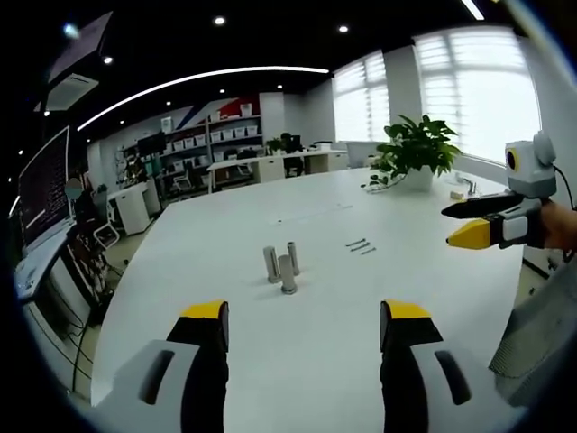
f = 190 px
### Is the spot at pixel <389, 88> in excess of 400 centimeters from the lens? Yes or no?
no

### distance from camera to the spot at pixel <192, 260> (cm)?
39.1 centimeters

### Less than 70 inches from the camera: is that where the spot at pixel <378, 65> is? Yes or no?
no

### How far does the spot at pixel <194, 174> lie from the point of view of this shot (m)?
3.864 meters

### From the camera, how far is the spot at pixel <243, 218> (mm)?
605 millimeters

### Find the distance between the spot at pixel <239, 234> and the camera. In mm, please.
498 millimeters

